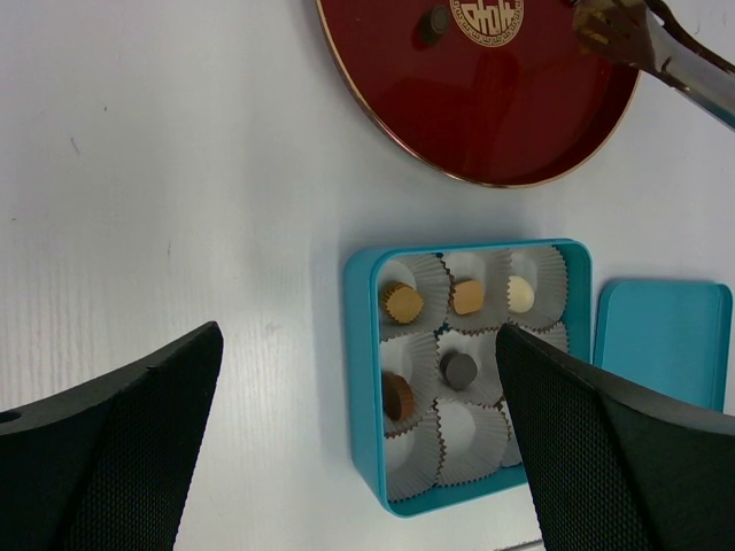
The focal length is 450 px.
The lid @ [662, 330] is, relative to the gripper in this image, on the right.
To align with the gripper, the gold round emblem must be shifted in the image frame to the left.
The answer for where the gold round emblem is vertically in the image relative to the lid is up.
